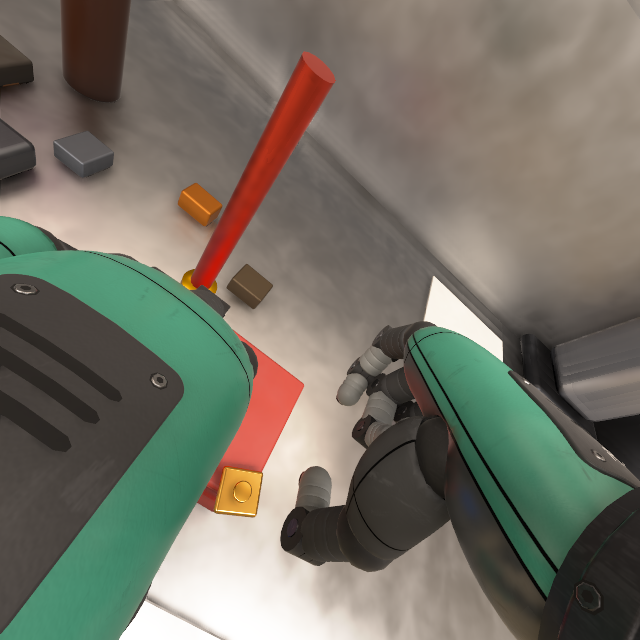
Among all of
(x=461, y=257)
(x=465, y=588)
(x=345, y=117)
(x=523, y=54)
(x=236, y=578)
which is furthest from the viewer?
(x=461, y=257)

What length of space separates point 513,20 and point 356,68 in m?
0.28

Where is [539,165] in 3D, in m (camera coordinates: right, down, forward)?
(0.446, -0.314, 0.650)

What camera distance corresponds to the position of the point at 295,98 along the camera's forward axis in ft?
0.48

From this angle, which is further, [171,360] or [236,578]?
[236,578]

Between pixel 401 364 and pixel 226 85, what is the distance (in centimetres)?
67.1

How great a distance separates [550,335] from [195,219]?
3.112 feet

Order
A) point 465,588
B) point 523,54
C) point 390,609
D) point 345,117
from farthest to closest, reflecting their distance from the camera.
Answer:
point 345,117, point 523,54, point 465,588, point 390,609

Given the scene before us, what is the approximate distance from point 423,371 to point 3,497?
0.10m

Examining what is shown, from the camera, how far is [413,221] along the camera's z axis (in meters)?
0.82

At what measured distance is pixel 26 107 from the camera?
1.310 feet

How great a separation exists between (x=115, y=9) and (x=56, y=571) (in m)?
0.57

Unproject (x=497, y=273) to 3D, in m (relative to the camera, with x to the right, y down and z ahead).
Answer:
(0.461, -0.121, 0.831)

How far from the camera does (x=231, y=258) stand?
0.47 meters

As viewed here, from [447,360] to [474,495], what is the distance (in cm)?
4.4

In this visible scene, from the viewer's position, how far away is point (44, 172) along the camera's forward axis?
0.38m

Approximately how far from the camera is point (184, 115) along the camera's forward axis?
55.4 cm

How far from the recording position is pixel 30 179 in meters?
0.36

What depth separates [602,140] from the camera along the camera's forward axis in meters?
0.59

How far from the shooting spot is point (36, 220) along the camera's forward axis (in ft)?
1.15

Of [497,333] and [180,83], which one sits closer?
[180,83]

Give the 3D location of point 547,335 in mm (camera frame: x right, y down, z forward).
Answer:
(638, 43, 896)

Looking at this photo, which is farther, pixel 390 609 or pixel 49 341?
pixel 390 609
